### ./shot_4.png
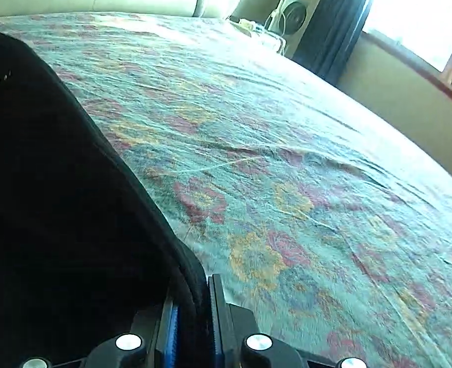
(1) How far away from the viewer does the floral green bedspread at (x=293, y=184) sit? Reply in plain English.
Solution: 19.9 inches from the camera.
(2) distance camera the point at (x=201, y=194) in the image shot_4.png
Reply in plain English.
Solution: About 15.6 inches.
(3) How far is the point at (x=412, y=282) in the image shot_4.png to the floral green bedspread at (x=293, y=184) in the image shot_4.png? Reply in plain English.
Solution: About 10.7 inches.
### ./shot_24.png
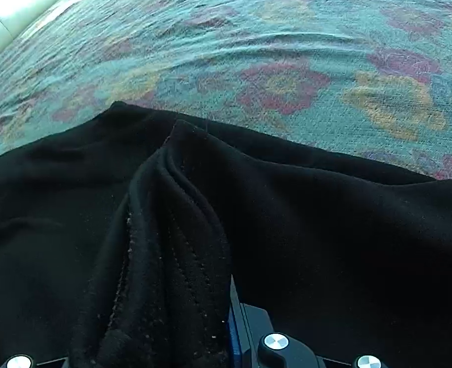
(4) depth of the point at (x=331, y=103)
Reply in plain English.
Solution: I'd say 8.3 inches.
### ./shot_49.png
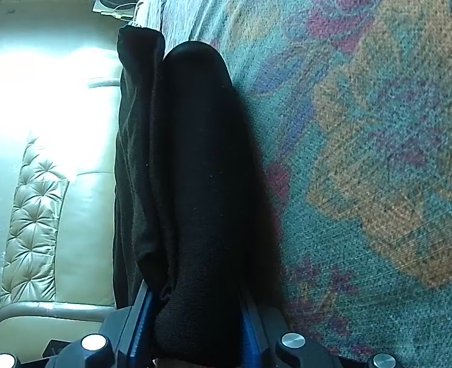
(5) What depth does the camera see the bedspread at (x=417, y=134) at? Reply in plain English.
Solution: It's about 2.6 inches away.
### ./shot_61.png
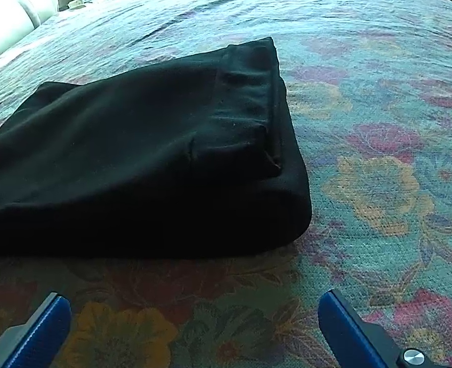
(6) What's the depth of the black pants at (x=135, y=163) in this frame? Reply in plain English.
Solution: That's 6.7 inches.
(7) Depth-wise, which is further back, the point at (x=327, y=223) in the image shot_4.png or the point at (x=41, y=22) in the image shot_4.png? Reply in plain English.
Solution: The point at (x=41, y=22) in the image shot_4.png is the farther one.
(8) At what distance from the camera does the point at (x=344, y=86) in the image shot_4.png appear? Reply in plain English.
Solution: Roughly 109.2 inches.
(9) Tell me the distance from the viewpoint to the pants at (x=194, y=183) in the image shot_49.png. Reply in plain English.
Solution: 4.4 inches from the camera.
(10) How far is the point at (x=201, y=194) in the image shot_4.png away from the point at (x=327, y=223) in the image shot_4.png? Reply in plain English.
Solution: Best guess: 8.1 inches.
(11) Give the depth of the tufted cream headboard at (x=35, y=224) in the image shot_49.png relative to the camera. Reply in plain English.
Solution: The tufted cream headboard at (x=35, y=224) in the image shot_49.png sits about 48.5 inches away.
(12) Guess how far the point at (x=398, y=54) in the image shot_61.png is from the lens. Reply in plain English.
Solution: 13.9 inches from the camera.
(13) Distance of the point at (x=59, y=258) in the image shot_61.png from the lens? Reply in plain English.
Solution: Looks like 7.4 inches.
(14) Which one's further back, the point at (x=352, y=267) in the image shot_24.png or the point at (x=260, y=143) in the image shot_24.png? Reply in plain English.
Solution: The point at (x=260, y=143) in the image shot_24.png is more distant.
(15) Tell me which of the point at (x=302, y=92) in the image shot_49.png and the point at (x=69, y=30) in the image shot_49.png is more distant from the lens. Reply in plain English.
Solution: The point at (x=69, y=30) in the image shot_49.png sits farther back.
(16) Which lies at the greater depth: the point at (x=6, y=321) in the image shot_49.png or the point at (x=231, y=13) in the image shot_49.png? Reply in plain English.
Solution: It's the point at (x=6, y=321) in the image shot_49.png.
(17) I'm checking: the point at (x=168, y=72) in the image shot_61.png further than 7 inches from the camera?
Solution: Yes
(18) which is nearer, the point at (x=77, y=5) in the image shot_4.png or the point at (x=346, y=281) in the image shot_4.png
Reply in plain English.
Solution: The point at (x=346, y=281) in the image shot_4.png is in front.
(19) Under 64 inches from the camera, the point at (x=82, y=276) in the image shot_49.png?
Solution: Yes
